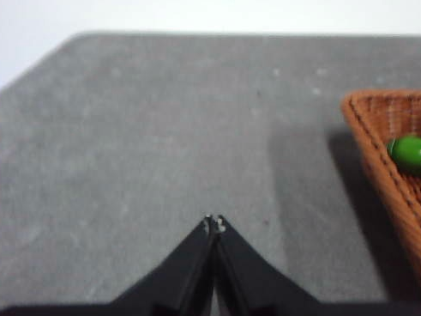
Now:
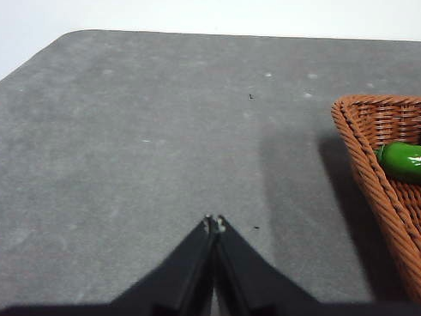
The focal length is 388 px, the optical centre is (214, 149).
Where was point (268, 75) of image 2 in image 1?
[276, 72]
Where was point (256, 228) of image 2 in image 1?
[266, 223]
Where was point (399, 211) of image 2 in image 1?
[412, 205]
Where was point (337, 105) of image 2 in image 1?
[346, 100]
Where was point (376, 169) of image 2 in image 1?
[387, 163]
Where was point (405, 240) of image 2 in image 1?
[418, 234]
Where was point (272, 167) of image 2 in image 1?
[281, 162]
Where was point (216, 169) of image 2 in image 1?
[225, 166]
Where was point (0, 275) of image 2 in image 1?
[13, 271]
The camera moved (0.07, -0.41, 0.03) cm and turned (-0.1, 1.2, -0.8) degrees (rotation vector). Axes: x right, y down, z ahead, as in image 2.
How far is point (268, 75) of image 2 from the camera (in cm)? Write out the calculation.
Match in image 1: (276, 72)
Lens distortion: small
Without the rotation = (276, 72) rotated by (0.1, -1.2, 0.8) degrees = (269, 72)
Shift in y = 72 − 75 = -3 px, too small to triangulate
Depth by eye ≈ 58.5 cm
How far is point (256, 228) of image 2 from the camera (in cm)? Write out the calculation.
Match in image 1: (266, 223)
Lens distortion: small
Without the rotation = (266, 223) rotated by (0.1, -1.2, 0.8) degrees = (257, 223)
Shift in y = 223 − 228 = -5 px, too small to triangulate
Depth by eye ≈ 30.9 cm
